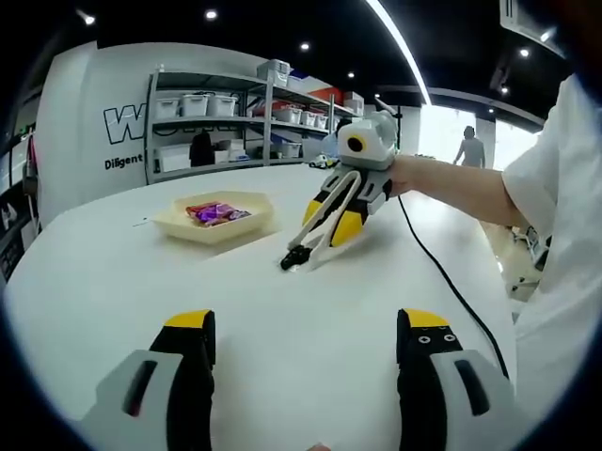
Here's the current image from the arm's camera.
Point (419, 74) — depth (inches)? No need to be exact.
Depth: 95 in.
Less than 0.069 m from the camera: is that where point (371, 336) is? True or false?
False.
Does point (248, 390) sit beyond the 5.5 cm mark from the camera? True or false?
True.
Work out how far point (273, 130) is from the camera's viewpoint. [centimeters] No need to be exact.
It's roughly 302 cm from the lens.
